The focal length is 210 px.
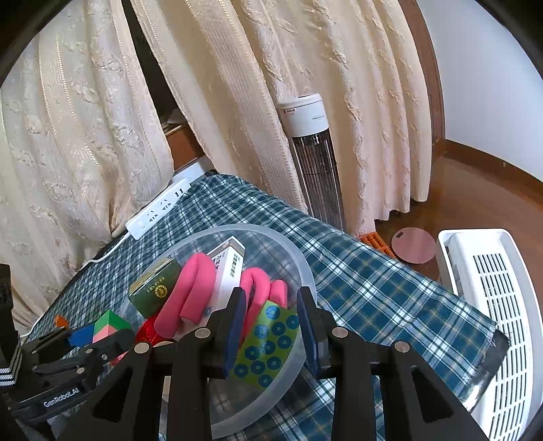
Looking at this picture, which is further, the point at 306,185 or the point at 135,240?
the point at 306,185

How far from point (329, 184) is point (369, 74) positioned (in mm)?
538

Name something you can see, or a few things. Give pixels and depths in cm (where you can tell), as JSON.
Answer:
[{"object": "tower heater", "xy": [316, 163], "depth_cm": 55.3}, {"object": "bowl", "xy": [305, 268], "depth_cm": 16.1}, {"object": "white slatted basket", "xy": [492, 305]}]

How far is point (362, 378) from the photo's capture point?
5.1 cm

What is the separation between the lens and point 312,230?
0.762ft

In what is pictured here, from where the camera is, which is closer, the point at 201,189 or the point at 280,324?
the point at 280,324

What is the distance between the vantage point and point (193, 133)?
490 mm

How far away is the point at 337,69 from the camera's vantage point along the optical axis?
18.85 inches

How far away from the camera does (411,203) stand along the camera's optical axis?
3.914 feet

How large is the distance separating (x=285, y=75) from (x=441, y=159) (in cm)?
195.4

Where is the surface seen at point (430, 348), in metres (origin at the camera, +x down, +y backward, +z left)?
(0.076, -0.099, -0.109)

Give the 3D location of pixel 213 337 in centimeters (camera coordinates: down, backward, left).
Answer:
(3.9, -7.3, 2.3)

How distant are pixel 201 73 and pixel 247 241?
1.512 feet

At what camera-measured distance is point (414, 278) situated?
146 mm

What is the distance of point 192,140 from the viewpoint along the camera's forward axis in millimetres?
501

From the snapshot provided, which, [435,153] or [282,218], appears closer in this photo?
[282,218]

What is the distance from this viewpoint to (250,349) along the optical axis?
0.400ft

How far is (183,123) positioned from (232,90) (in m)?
0.17
